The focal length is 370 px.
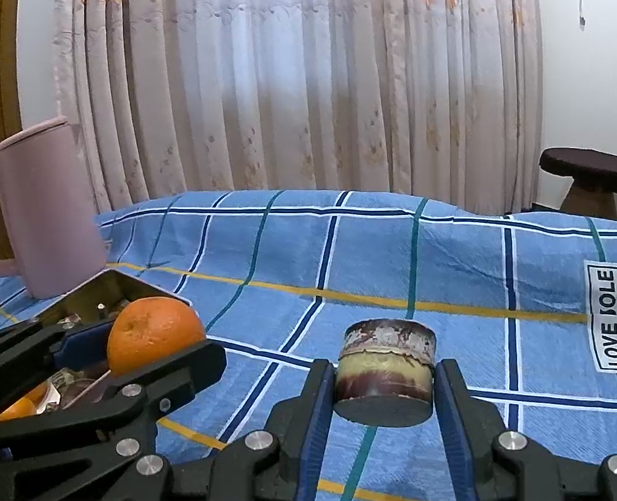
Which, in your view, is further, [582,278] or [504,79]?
[504,79]

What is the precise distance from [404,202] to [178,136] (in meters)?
0.905

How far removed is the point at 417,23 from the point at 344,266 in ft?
4.742

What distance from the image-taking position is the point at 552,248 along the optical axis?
0.771 ft

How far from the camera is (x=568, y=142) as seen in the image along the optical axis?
1.836 metres

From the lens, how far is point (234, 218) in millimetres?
388

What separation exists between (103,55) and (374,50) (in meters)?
0.918

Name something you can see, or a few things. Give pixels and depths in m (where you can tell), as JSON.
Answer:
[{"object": "dark stool", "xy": [595, 179], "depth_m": 1.370}, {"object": "pink jug", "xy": [34, 215]}]

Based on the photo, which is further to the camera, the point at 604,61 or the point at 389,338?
the point at 604,61

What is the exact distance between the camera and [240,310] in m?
0.311

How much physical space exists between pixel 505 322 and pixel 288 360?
157 mm

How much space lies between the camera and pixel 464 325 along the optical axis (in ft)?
0.803

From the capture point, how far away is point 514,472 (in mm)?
59

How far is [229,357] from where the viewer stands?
0.847 ft

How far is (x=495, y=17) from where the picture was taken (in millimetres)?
1467

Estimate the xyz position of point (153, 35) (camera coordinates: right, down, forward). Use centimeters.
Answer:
(-47.7, -61.4, 87.2)

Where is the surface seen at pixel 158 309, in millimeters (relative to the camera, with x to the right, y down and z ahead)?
(-63, 23, 144)

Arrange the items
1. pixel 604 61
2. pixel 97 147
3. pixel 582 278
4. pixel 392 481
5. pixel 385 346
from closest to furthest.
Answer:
pixel 385 346 → pixel 392 481 → pixel 582 278 → pixel 97 147 → pixel 604 61
